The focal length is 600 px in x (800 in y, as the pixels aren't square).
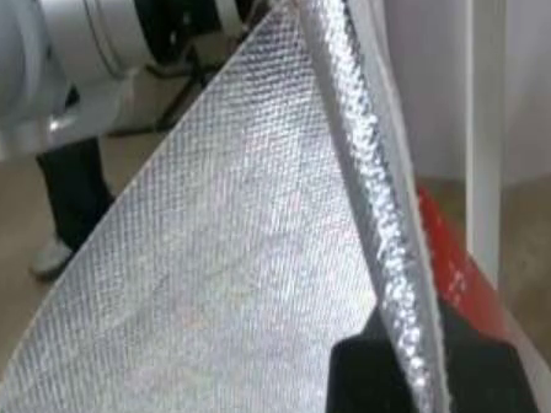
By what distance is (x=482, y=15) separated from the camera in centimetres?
80.4

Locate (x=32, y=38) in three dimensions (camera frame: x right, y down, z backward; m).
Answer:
(-0.144, -0.074, -0.394)

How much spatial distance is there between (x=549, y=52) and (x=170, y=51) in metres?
1.133

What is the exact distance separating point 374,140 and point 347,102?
0.013 m

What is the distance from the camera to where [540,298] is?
3.624 feet

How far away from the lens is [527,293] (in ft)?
3.695

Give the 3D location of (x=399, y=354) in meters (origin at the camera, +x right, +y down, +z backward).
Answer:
(0.024, 0.022, -0.112)

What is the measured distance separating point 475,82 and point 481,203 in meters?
0.153

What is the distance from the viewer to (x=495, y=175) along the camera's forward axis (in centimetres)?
89.4

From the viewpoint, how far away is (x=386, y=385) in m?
0.108

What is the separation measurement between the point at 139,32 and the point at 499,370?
32.1 centimetres

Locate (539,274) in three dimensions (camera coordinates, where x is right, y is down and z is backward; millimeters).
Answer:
(538, 103, -1150)

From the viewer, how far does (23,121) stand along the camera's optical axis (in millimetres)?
414

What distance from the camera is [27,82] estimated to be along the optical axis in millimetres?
399

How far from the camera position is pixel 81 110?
1.376ft

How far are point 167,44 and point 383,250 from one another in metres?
0.298

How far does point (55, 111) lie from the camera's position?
41.6cm
